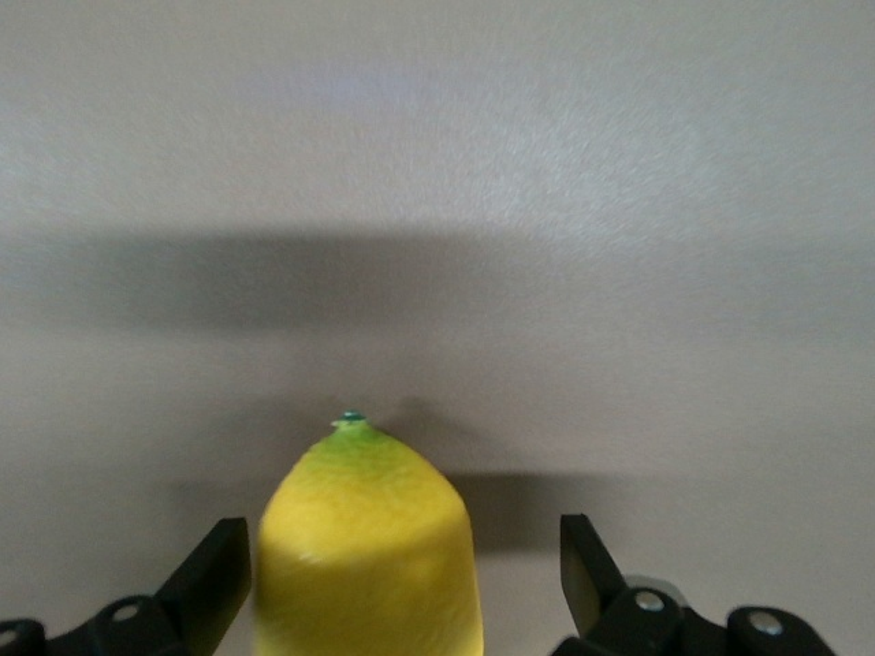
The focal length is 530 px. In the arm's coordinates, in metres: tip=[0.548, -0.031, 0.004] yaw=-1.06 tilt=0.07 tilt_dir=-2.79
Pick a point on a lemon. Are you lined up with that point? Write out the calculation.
Lemon: pixel (367, 547)
Where the gripper would land: (406, 522)
Gap right in the picture ~ -0.006 m
Gap up in the picture ~ 0.018 m (as if seen from straight overhead; perspective puts the point's pixel below the landing spot)
Picture right, in the arm's axes = (cos(yaw), sin(yaw)) = (cos(-1.06), sin(-1.06)) = (0.489, -0.872)
Picture up, in the arm's axes = (-sin(yaw), cos(yaw)) = (0.872, 0.489)
Move = gap right * picture right + gap up * picture up = -0.006 * (0.489, -0.872) + 0.018 * (0.872, 0.489) = (0.013, 0.014) m
Goal = tip + move = (0.548, -0.031) + (0.013, 0.014) = (0.561, -0.017) m
Length of the move = sqrt(0.013**2 + 0.014**2) = 0.019 m
Lined up (within 0.02 m)? 0.019 < 0.02, so yes
